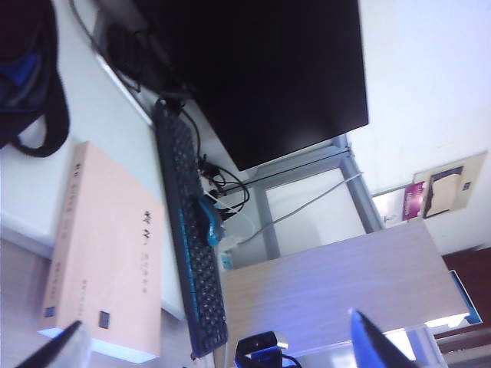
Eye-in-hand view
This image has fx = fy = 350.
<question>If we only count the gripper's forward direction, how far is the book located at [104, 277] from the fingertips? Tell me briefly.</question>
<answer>About 7.7 inches.</answer>
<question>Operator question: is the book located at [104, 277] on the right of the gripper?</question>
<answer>no</answer>
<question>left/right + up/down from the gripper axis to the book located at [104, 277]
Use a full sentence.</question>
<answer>Move the gripper 5.5 inches to the left and 6.8 inches down.</answer>
